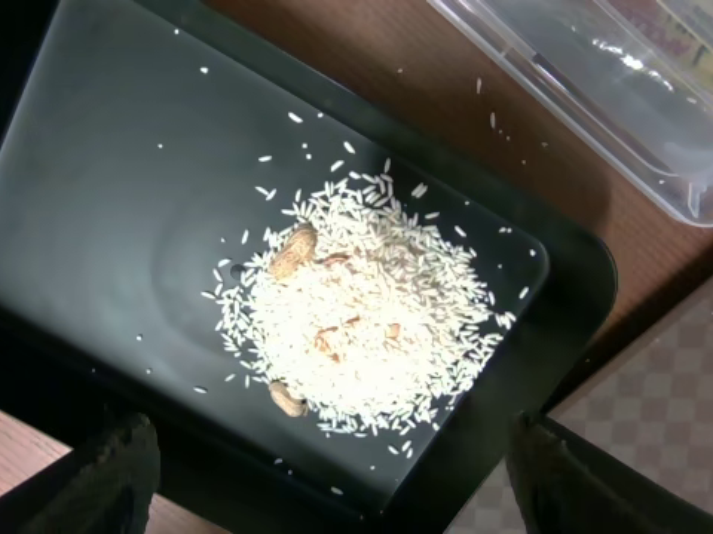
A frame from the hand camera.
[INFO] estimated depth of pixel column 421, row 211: 21.8 cm.
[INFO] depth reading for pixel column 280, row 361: 23.1 cm.
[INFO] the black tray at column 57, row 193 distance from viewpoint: 21.7 cm.
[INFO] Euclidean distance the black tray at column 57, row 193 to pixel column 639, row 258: 27.1 cm.
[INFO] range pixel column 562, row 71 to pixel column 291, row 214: 12.9 cm.
